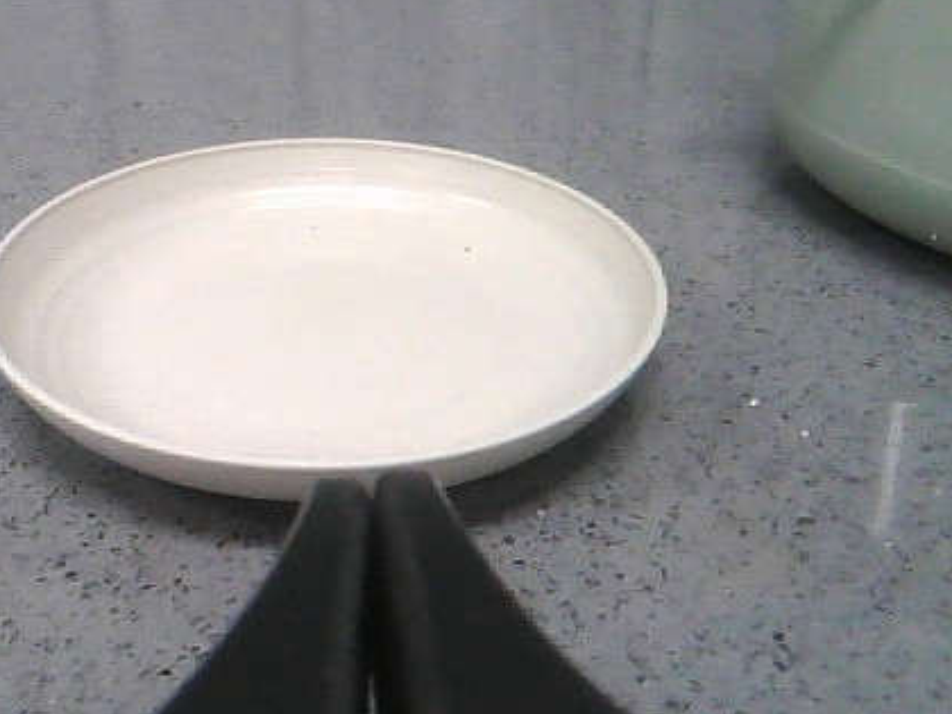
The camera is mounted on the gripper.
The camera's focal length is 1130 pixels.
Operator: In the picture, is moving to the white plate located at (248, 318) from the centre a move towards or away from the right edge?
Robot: away from
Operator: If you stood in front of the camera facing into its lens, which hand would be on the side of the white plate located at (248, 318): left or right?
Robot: right
